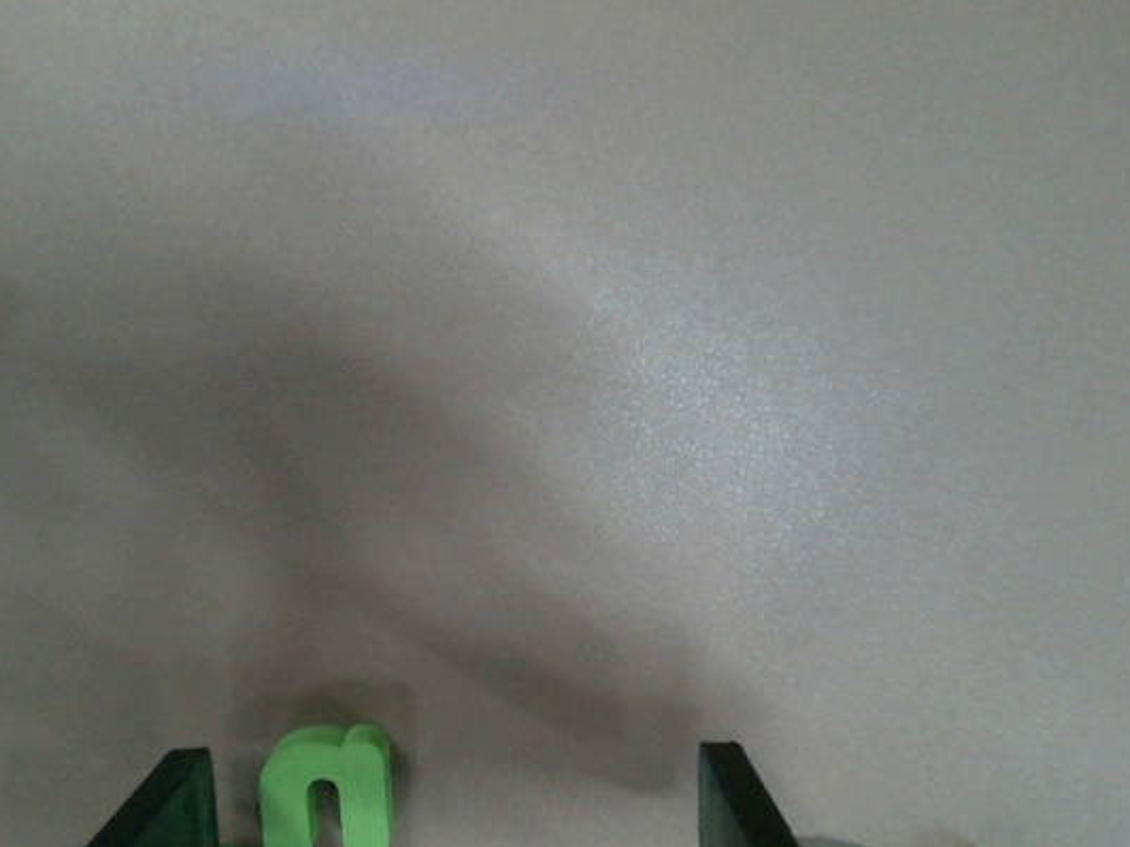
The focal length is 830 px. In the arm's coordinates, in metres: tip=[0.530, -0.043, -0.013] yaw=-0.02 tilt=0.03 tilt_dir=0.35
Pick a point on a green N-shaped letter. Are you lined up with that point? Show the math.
Green N-shaped letter: at (341, 756)
Spot straight below the gripper: (458, 760)
Offset right in the picture ≈ -0.020 m
Offset up in the picture ≈ 0.008 m
Picture right, in the arm's axes = (cos(yaw), sin(yaw)) = (cos(-0.02), sin(-0.02)) = (1.000, -0.020)
Picture up, in the arm's axes = (-sin(yaw), cos(yaw)) = (0.020, 1.000)
Move = offset right · picture right + offset up · picture up = -0.020 · (1.000, -0.020) + 0.008 · (0.020, 1.000) = (-0.020, 0.008) m
Target = tip + move = (0.530, -0.043) + (-0.020, 0.008) = (0.510, -0.035) m
Length of the move = √((-0.020)² + 0.008²) = 0.022 m
Lined up (within 0.02 m)? 0.022 ≥ 0.02, so no
